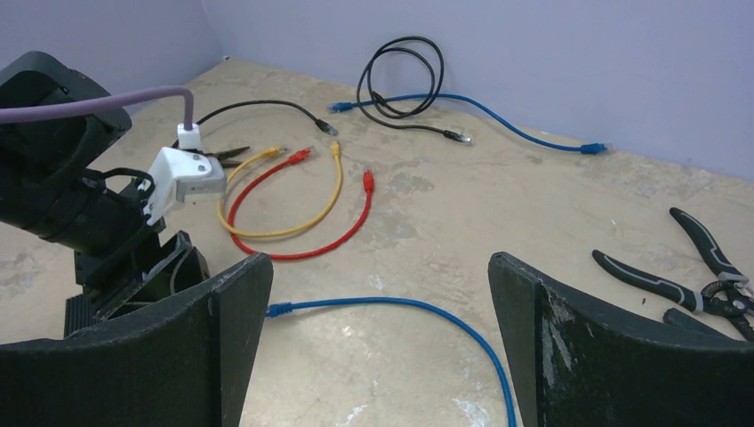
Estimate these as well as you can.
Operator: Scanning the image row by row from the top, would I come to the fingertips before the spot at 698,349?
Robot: yes
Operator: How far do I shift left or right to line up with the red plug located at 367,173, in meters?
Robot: 0.020 metres left
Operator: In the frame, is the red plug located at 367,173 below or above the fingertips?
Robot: above
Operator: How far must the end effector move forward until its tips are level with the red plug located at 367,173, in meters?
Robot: 0.326 metres
